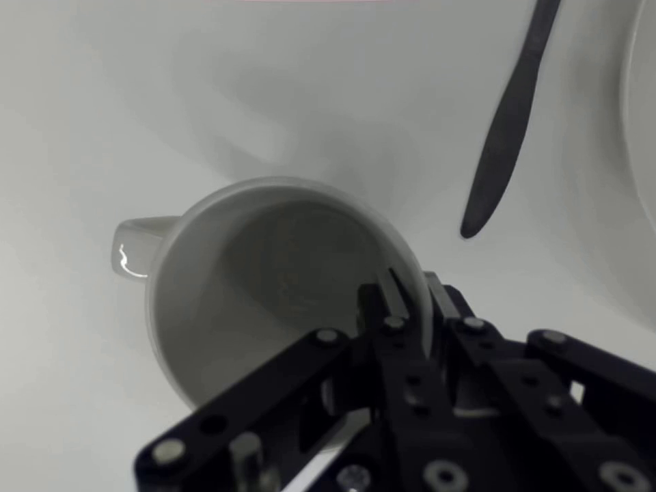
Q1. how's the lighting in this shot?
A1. it's dim and greyish, with soft shadows on the surface.

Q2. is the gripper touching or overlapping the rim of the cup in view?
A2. yep, it's over the rim

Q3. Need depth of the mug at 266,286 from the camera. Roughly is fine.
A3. 25 cm

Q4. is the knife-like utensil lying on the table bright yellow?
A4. no, it's dark grey or black

